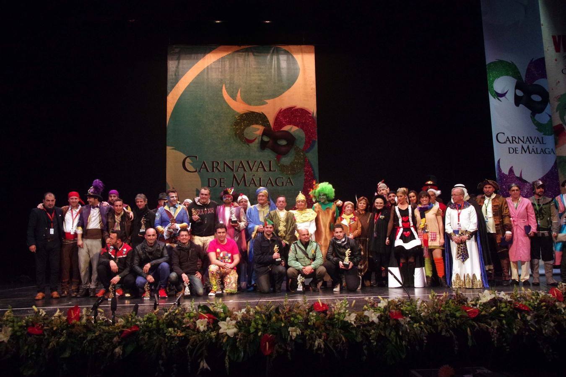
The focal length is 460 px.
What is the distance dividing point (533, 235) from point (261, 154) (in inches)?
178

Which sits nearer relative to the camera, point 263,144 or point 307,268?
point 307,268

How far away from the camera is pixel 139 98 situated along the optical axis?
8422 mm

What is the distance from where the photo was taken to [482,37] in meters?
8.63

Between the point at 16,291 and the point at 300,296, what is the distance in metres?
4.20

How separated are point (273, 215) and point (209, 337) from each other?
4167 mm

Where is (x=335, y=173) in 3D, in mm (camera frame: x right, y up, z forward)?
(965, 275, 8562)

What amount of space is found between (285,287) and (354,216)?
1513 millimetres

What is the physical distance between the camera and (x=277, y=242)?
645 cm

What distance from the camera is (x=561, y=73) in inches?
307

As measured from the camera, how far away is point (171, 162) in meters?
8.20

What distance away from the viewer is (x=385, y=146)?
861 centimetres

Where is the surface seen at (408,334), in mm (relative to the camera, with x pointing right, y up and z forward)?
(761, -891, 2816)

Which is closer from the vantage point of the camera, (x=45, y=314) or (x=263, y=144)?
(x=45, y=314)

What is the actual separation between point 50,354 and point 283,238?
168 inches

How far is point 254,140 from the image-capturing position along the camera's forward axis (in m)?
8.44

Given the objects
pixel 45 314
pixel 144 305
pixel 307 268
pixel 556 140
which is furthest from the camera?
pixel 556 140

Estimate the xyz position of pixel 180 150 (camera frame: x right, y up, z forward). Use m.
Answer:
(-1.82, 0.68, 8.27)

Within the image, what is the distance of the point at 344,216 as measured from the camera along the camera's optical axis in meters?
6.98

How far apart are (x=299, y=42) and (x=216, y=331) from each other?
6.89 meters

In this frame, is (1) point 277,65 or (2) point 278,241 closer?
(2) point 278,241

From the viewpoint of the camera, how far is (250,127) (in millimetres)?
8453

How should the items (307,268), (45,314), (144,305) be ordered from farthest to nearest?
(307,268), (144,305), (45,314)
